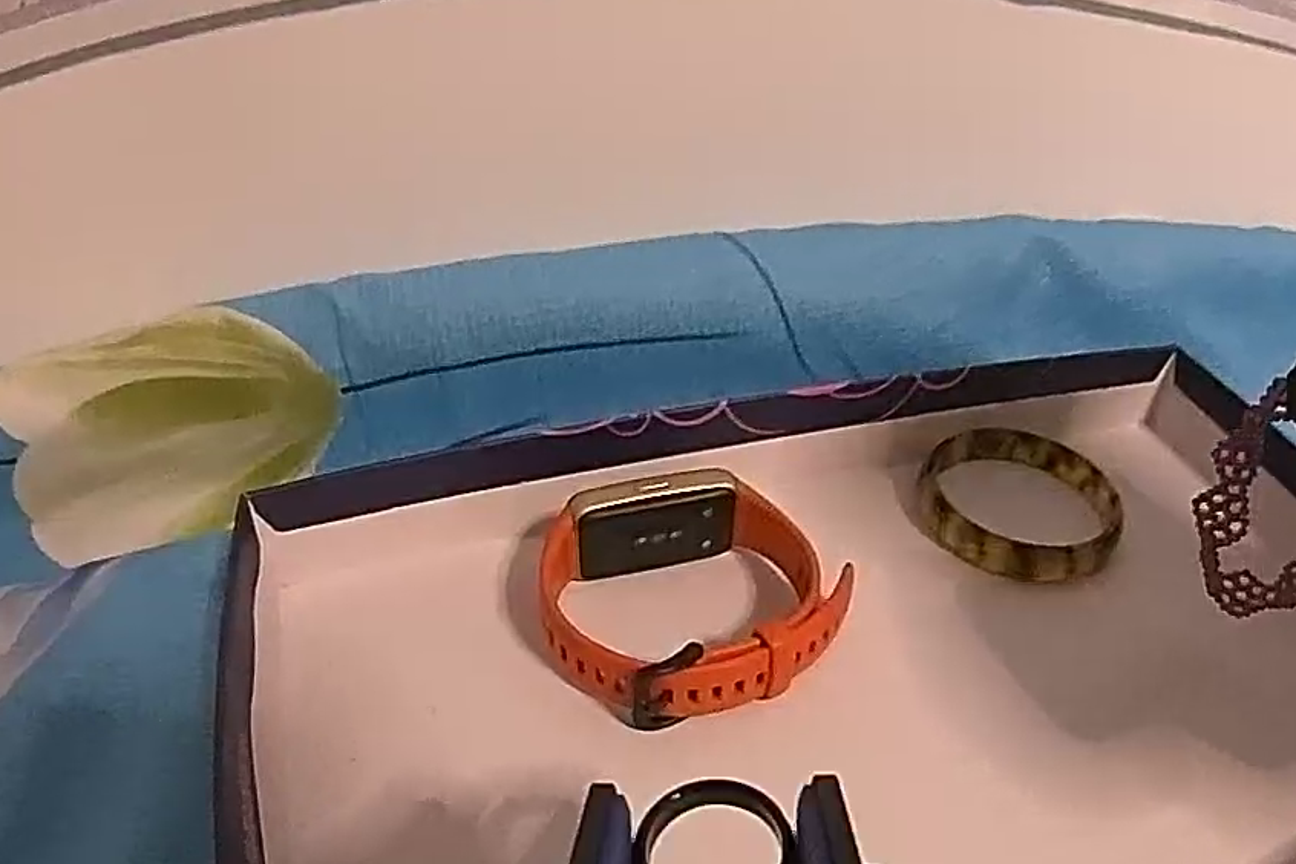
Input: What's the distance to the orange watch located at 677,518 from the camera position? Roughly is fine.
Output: 9 in.
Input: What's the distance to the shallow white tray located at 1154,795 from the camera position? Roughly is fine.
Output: 8 in.
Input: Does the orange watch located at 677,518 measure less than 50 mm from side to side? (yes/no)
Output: No.
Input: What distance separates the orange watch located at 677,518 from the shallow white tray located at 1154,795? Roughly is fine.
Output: 5 in.
